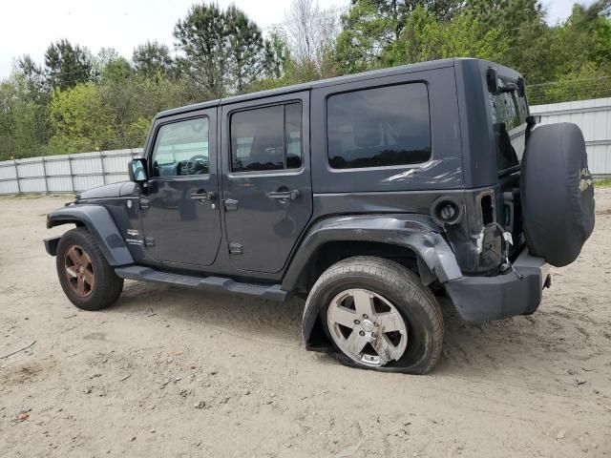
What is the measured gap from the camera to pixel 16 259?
7.88 meters

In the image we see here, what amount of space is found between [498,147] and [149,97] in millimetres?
32490

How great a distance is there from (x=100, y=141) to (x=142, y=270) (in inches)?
1066

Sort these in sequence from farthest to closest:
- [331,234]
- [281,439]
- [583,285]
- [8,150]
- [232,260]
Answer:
[8,150] > [583,285] > [232,260] > [331,234] > [281,439]

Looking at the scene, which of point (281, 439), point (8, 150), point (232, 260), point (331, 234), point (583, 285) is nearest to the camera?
point (281, 439)

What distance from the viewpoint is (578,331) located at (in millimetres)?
3619

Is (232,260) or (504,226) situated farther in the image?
(232,260)

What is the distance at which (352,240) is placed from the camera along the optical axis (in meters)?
3.23

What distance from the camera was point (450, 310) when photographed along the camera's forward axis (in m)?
4.15

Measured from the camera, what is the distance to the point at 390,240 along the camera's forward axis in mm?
2873

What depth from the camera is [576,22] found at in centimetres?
392

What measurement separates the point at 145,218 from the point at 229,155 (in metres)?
1.18

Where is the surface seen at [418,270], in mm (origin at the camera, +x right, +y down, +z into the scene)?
(731, 268, 3029)

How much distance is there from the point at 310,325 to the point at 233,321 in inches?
50.5

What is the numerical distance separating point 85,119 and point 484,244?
115 feet

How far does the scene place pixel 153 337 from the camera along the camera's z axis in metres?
4.08

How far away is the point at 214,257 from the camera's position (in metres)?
3.93

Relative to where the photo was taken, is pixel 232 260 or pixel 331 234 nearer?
pixel 331 234

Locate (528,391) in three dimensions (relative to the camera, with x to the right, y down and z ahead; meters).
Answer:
(1.35, 0.98, 2.83)

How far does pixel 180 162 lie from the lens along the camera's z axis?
4.13 m

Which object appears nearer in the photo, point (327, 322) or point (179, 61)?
point (327, 322)

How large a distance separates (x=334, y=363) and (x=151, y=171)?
2.42 meters

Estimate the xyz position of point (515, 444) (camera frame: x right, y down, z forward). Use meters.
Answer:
(1.05, 1.08, 2.36)
